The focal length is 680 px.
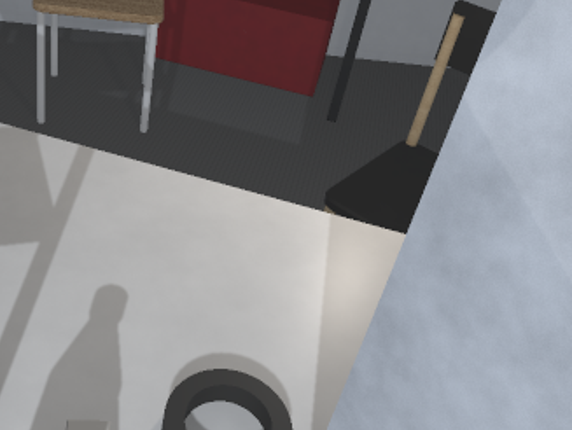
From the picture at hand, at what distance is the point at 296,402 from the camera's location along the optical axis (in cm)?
64.8

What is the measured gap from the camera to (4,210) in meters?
0.764

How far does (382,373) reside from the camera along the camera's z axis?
1.561ft

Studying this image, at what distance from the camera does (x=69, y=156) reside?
2.873ft

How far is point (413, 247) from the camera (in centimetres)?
42.5
